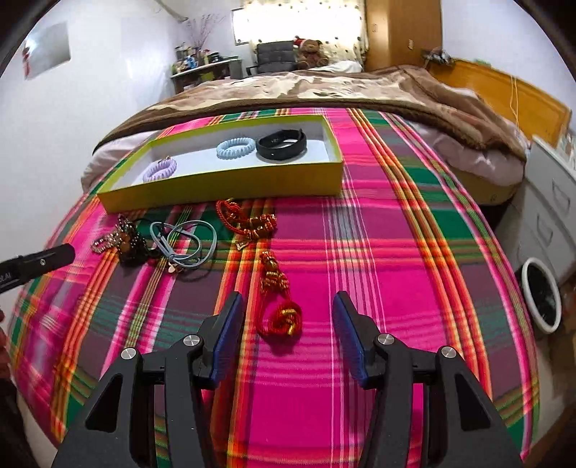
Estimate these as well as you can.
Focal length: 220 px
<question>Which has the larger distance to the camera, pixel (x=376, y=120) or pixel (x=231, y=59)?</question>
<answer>pixel (x=231, y=59)</answer>
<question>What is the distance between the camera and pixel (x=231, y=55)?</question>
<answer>187.6 centimetres</answer>
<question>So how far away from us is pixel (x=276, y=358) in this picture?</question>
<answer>10.5 centimetres</answer>
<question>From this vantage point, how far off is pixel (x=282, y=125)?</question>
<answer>27.8 centimetres</answer>
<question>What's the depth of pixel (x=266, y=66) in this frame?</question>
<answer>189.3 centimetres</answer>
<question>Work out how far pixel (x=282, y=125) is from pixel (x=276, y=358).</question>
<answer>28.2 centimetres</answer>
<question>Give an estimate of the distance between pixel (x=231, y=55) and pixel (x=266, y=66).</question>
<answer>50.1 centimetres</answer>
